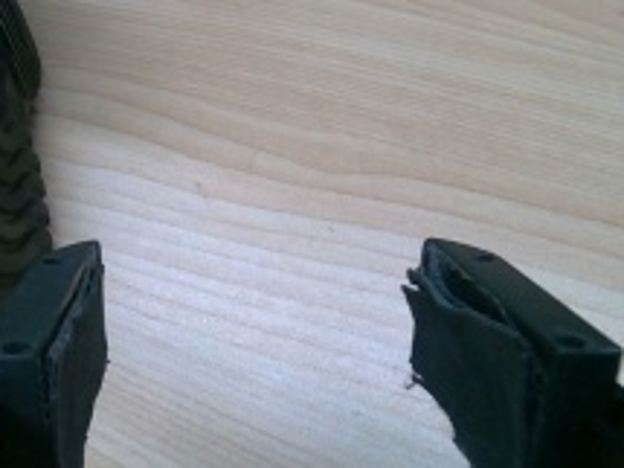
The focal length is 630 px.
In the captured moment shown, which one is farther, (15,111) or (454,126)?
(454,126)

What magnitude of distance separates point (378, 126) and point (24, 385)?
169 millimetres

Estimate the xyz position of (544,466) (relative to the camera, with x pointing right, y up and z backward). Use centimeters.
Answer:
(2.6, -2.7, -7.7)

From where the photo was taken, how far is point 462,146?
0.211 meters

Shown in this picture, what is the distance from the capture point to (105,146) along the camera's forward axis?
0.682 ft

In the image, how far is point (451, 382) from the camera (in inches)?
3.66

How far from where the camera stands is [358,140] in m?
0.212

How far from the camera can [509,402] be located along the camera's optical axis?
7.9 centimetres

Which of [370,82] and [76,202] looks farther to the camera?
[370,82]

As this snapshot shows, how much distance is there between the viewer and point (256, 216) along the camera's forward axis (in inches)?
7.52

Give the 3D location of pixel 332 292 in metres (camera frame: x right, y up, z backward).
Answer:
(0.005, -0.016, -0.176)

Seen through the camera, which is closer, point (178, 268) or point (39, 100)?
point (178, 268)

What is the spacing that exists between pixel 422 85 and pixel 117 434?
0.506 ft

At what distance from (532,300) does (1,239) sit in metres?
0.118

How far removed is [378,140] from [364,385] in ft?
0.281

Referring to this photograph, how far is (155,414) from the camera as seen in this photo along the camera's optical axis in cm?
15.2

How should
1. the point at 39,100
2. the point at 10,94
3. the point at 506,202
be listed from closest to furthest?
1. the point at 10,94
2. the point at 506,202
3. the point at 39,100

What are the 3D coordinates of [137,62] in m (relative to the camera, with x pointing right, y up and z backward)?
(-0.067, 0.066, -0.235)

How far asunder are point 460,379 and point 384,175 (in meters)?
0.118

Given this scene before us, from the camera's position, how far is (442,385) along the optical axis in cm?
9.5

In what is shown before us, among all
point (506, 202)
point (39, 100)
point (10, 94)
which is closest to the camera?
point (10, 94)

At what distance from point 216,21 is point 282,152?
0.259ft

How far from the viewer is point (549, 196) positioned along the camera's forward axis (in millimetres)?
199
